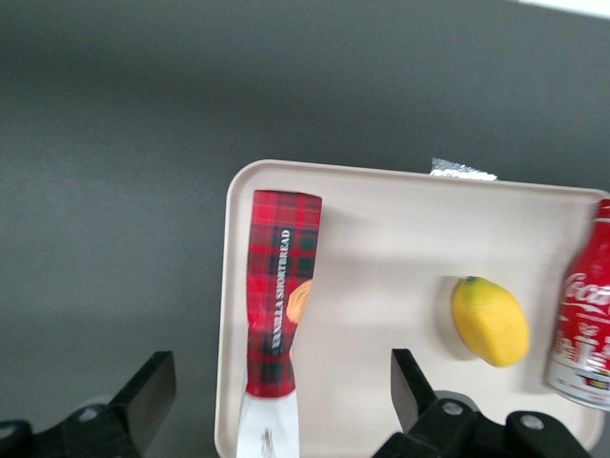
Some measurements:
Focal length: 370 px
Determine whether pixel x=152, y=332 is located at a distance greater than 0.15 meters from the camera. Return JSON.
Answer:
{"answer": true}
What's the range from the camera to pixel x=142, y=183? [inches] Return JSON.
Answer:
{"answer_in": 11.7}
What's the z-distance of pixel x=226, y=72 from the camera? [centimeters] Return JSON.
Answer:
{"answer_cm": 30.3}
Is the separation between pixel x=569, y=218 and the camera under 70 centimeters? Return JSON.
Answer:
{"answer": true}
